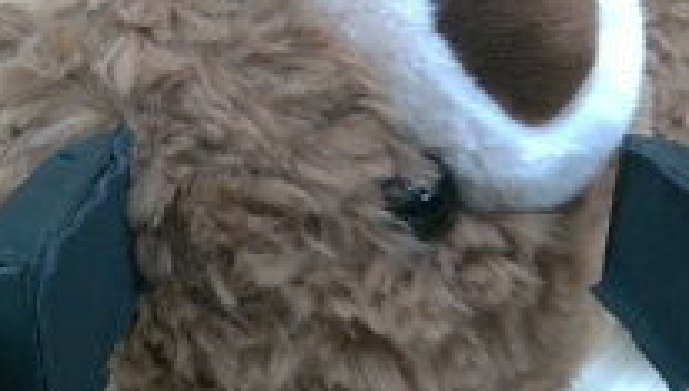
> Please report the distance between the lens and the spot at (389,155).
3.7 inches.
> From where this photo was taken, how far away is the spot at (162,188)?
3.7 inches.
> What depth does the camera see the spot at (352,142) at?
3.7 inches.
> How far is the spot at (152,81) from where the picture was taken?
3.7 inches.
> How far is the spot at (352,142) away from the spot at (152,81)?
1.1 inches.
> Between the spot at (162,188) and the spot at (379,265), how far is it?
1.2 inches.
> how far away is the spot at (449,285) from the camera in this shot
3.8 inches.
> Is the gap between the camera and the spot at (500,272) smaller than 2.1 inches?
No.
